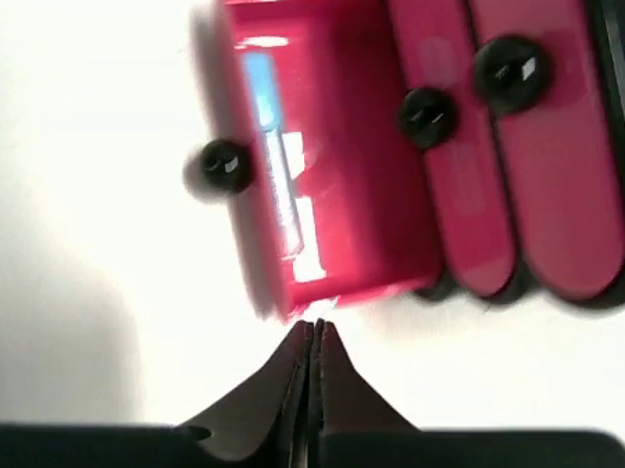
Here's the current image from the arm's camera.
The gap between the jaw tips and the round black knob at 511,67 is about 12.8 centimetres.
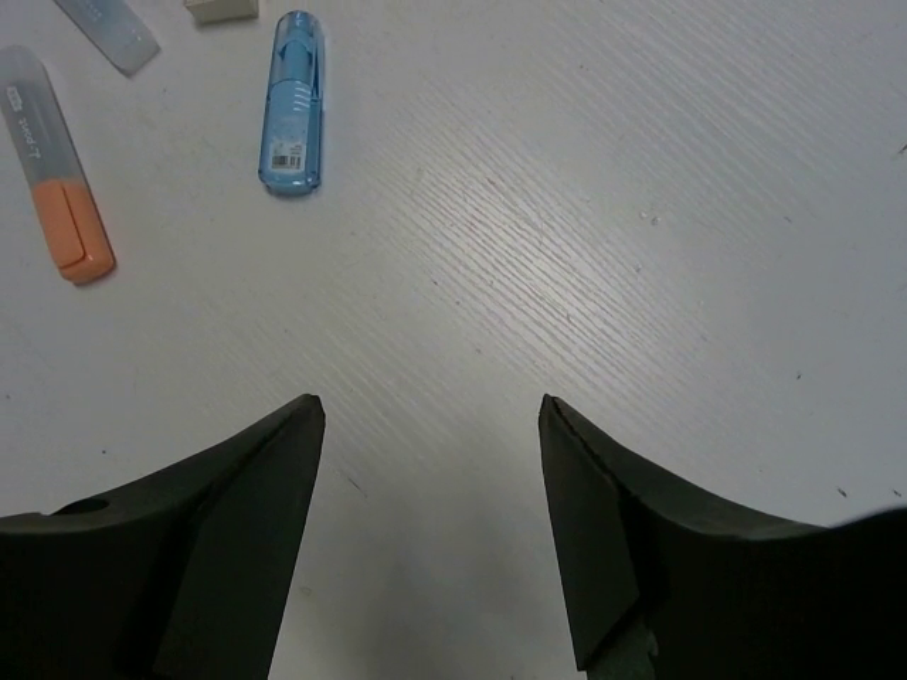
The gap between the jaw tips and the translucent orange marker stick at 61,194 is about 22.0 centimetres.
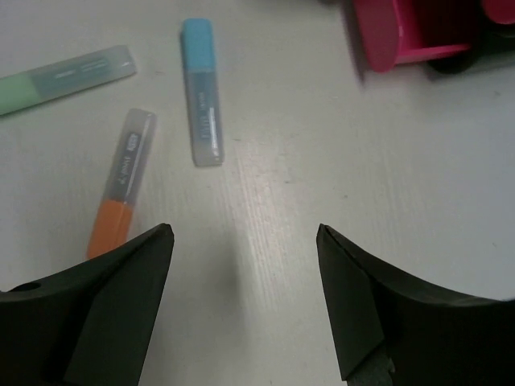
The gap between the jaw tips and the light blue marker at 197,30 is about 18.5 centimetres.
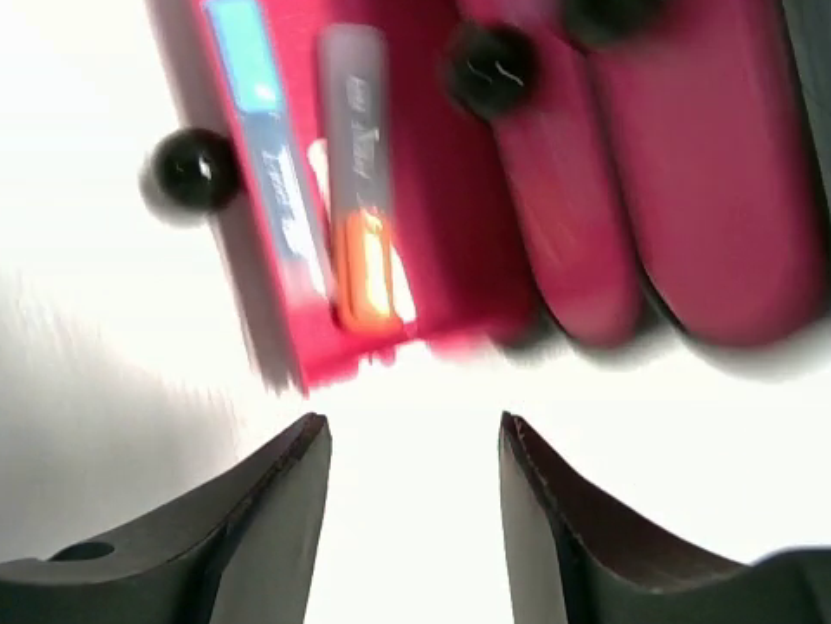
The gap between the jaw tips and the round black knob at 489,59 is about 11.6 centimetres.
